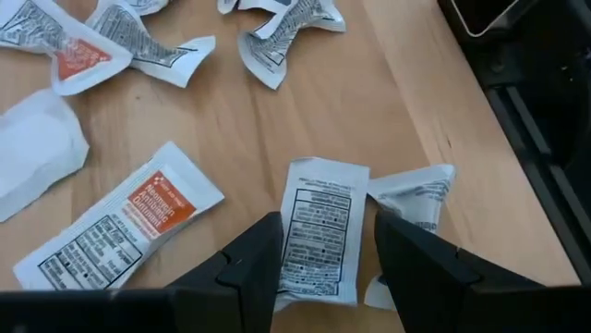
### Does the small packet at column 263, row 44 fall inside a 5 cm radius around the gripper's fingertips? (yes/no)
No.

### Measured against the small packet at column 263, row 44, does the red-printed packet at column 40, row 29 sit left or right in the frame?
left

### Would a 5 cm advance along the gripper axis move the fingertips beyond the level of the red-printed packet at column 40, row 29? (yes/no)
Yes.

